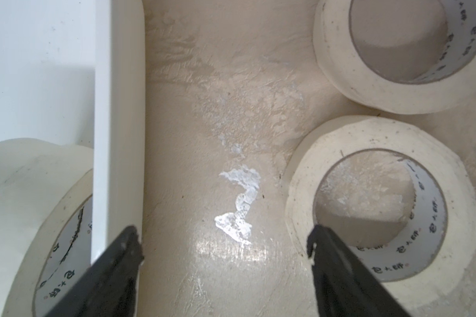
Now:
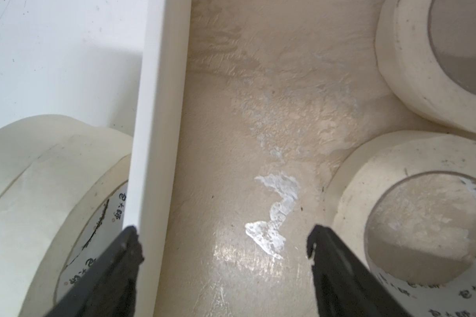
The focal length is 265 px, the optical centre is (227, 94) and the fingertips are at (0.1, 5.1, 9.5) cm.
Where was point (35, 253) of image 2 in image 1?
[10, 268]
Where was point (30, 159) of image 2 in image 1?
out of view
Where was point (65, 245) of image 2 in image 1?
[38, 258]
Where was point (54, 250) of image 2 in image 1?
[27, 263]
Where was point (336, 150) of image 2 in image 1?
[288, 140]
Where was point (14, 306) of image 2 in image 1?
out of view
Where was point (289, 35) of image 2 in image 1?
[238, 40]
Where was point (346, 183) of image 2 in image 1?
[294, 169]
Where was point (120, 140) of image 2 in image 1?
[85, 155]
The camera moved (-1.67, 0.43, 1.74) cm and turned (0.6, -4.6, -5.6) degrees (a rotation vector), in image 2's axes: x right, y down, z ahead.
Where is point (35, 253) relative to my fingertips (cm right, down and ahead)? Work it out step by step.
Match in image 1: (10, 268)
Lens distortion: small, but non-square pixels can throw off triangulation
Estimated depth ≈ 11.3 cm
Right of the camera ≈ -8.2 cm
Down from the camera ≈ 6.4 cm
From the fingertips = (right, down, depth) − fingertips = (-8.2, 6.4, 11.3) − (0.1, 5.1, 9.5) = (-8.3, 1.3, 1.8) cm
Would the fingertips close on that exact spot? no
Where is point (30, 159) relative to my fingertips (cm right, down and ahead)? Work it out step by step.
Match in image 1: out of view, so can't triangulate
Estimated depth ≈ 12.7 cm
Right of the camera ≈ -9.5 cm
Down from the camera ≈ 2.9 cm
From the fingertips = (right, down, depth) − fingertips = (-9.5, 2.9, 12.7) − (0.1, 5.1, 9.5) = (-9.6, -2.2, 3.2) cm
Would the fingertips close on that exact spot? no
